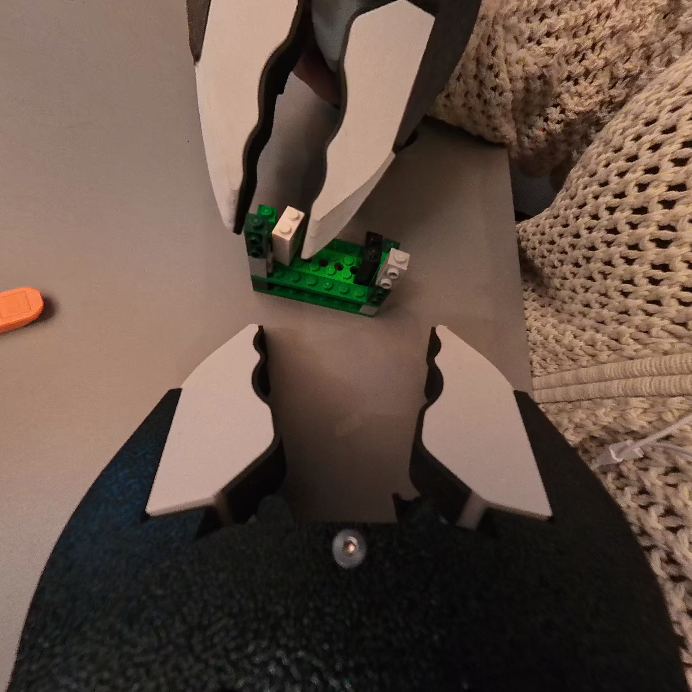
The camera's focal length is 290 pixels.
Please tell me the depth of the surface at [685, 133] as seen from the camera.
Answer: 0.117 m
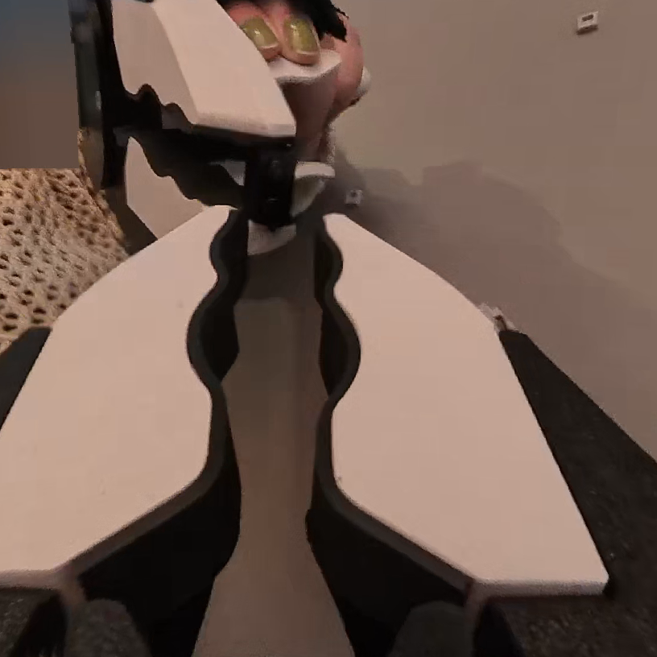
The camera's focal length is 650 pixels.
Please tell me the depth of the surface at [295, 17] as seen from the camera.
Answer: 0.176 m
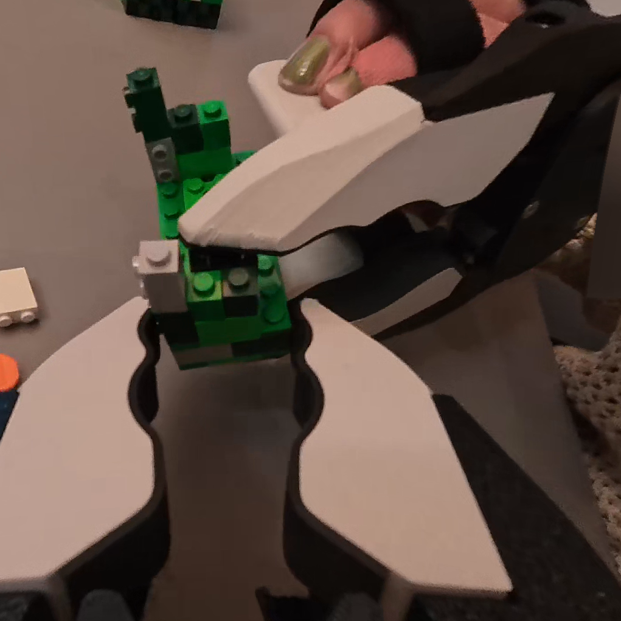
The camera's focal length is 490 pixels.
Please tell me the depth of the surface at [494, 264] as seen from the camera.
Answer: 0.177 m
